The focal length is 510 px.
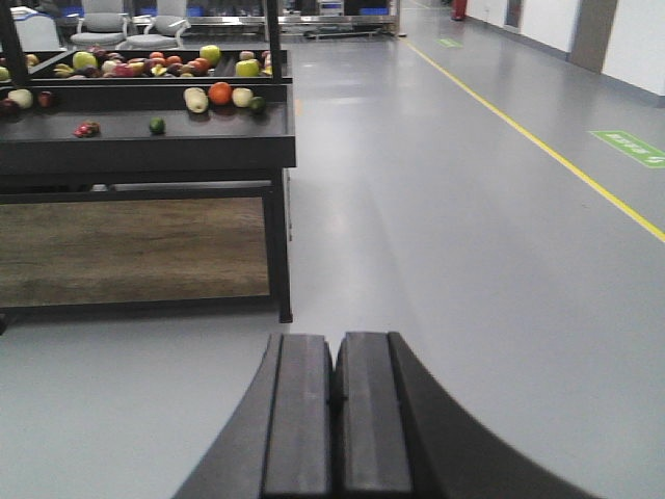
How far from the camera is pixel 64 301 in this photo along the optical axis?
1.704 meters

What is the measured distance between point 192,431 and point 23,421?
48.1 centimetres

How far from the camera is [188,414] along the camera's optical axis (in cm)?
146.2

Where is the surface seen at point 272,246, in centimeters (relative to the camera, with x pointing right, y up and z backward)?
(-19.5, -5.1, -166.9)

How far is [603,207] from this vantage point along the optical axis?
2.686 metres

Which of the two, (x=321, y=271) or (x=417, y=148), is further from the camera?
(x=417, y=148)

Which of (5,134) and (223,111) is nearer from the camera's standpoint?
(5,134)

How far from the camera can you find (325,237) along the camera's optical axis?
2368 mm

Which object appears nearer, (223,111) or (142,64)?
(223,111)

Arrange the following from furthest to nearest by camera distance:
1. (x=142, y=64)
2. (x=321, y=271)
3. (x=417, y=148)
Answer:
1. (x=417, y=148)
2. (x=142, y=64)
3. (x=321, y=271)

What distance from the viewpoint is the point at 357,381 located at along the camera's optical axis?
0.340 ft

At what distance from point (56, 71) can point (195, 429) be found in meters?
1.736

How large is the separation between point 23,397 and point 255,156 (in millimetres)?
986

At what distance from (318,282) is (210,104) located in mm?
811

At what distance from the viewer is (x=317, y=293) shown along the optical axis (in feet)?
6.479

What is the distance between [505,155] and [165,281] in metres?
2.456

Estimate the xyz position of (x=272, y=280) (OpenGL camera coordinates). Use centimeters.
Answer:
(-20.2, -16.5, -172.7)

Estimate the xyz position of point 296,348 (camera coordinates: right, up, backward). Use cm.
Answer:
(-0.8, -2.6, -11.2)

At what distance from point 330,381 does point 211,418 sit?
58.13 inches

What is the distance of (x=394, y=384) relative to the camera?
103mm

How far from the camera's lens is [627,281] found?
2.083 m

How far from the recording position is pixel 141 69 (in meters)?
2.368

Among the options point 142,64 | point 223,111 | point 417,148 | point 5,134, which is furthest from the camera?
point 417,148
